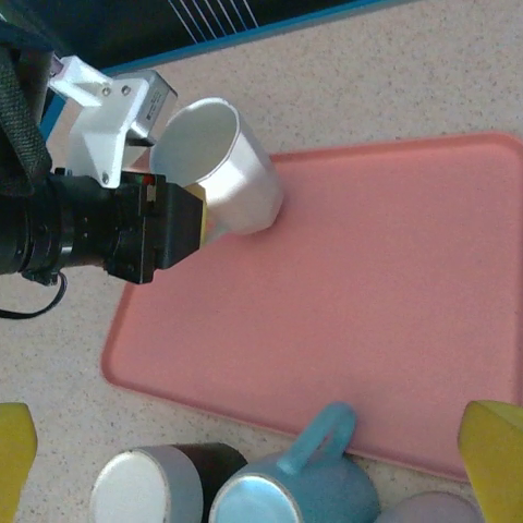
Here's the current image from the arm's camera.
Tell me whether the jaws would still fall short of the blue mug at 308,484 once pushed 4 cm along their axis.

yes

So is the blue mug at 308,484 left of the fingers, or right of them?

right

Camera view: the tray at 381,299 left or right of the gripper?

right

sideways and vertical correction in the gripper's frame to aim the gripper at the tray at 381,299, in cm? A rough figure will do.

right 11 cm / down 10 cm

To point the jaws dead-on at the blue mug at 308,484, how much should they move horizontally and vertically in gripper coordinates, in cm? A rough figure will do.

right 4 cm / down 14 cm

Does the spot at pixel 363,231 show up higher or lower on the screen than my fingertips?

higher

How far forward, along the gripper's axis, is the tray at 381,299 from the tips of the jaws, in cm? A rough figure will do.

roughly 23 cm

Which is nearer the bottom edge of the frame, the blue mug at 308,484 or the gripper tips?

the blue mug at 308,484

